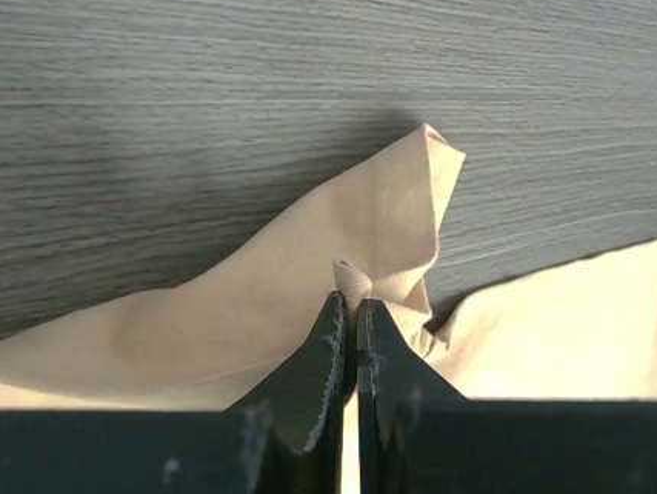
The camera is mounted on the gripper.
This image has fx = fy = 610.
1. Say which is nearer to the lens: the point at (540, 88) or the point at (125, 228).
the point at (125, 228)
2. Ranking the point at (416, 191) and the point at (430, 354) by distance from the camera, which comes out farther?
the point at (430, 354)
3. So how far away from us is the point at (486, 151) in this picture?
~10.9 in
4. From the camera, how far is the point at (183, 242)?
~7.9 in
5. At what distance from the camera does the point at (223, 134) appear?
~7.8 in
